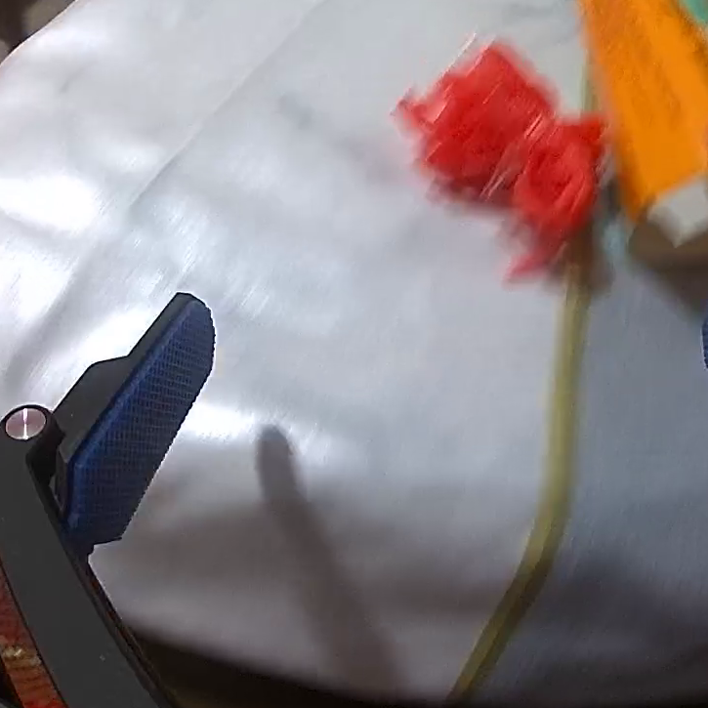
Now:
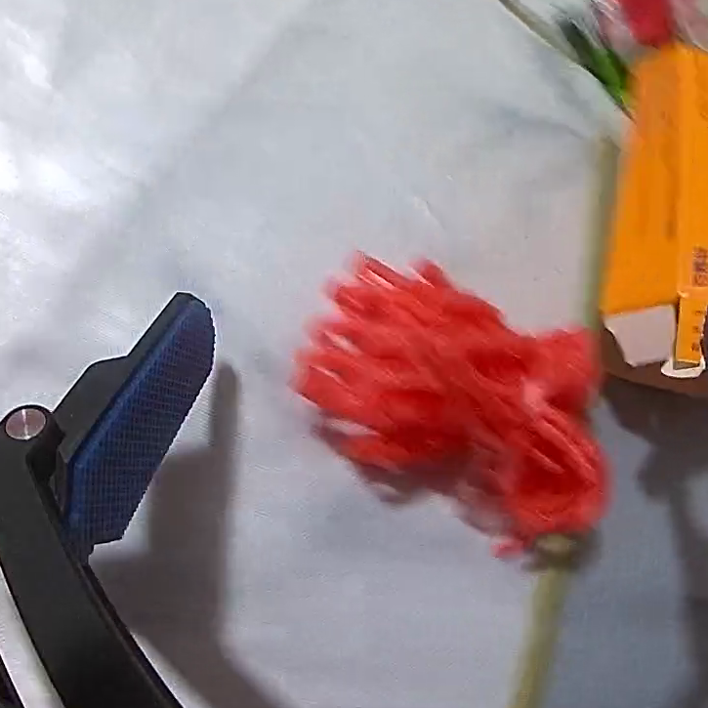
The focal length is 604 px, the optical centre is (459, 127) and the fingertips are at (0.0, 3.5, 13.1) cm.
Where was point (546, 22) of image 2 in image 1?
out of view
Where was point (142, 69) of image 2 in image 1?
[247, 7]
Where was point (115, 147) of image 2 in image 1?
[238, 51]
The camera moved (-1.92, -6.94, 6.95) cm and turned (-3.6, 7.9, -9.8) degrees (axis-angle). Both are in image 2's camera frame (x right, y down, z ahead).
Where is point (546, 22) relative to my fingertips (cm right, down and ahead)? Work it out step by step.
Same point in image 1: out of view, so can't triangulate
Depth ~ 26.9 cm
Right of the camera = (x - centre x) * depth / focal length = (546 - 459) * 26.9 / 604 = 3.9 cm
Down from the camera = (y - centre y) * depth / focal length = (22 - 127) * 26.9 / 604 = -4.7 cm
Offset = (right, down, depth) - fingertips = (3.9, -4.7, 26.9) - (0.0, 3.5, 13.1) = (3.9, -8.2, 13.8) cm
Would closing now pinch that exact spot? no
